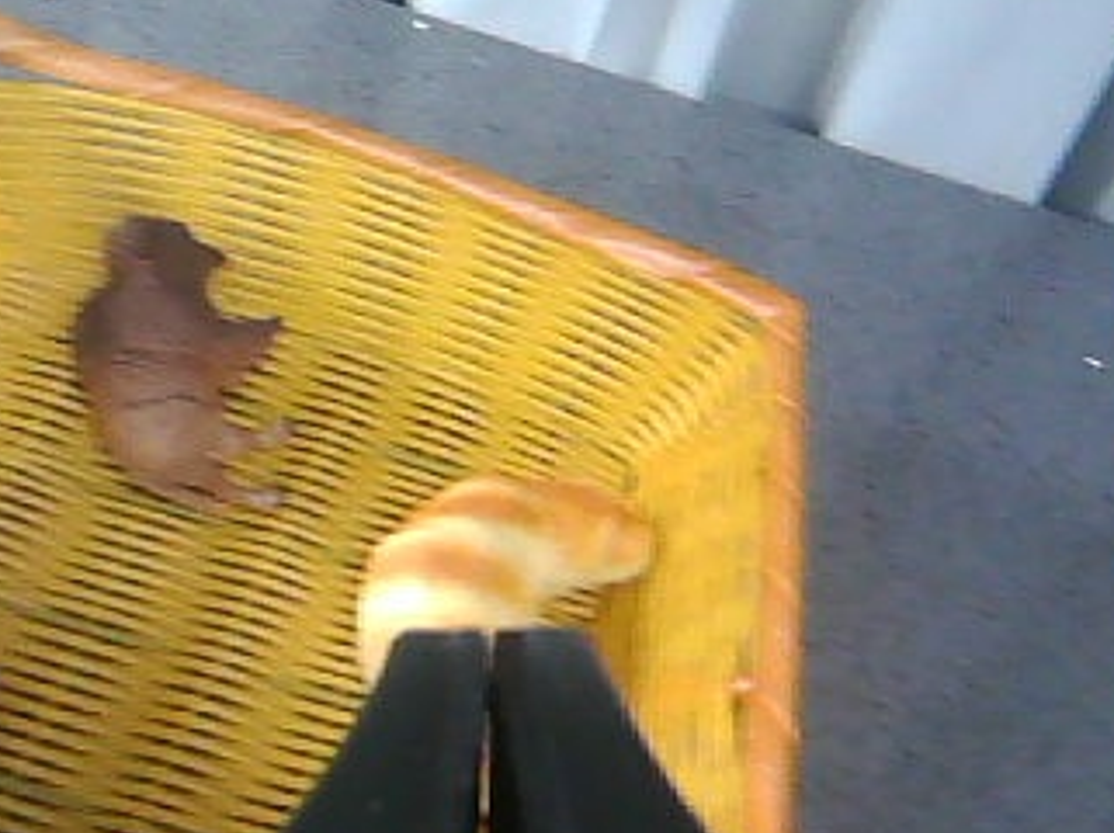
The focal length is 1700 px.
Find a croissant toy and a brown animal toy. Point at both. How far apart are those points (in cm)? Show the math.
Croissant toy: pixel (480, 553), depth: about 46.6 cm
Brown animal toy: pixel (164, 352), depth: about 49.9 cm
Offset across the image: about 10.7 cm
Depth offset = 49.9 - 46.6 = 3.3 cm
Distance = sqrt(offset across the image^2 + depth offset^2) = sqrt(10.7^2 + 3.3^2) = 11.2 cm
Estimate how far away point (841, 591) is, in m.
0.556
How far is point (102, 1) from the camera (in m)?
0.672
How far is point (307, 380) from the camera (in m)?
0.544
